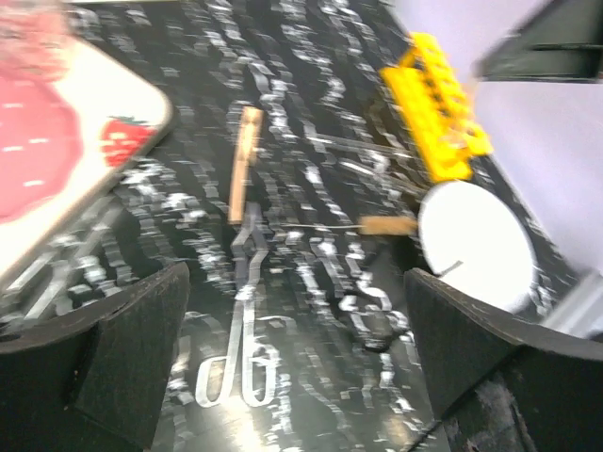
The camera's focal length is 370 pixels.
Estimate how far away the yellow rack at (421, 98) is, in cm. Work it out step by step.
True size ≈ 10.5 cm
Edge pixels: (405, 123), (464, 94)
Apparent size = √((464 − 405)² + (123 − 94)²) = 66 px
Distance from the camera = focal length × true size / apparent size = 370 × 10.5 / 66 = 58.9 cm
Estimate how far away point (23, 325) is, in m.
0.339
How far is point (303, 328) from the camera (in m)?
0.437
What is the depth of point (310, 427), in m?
0.398
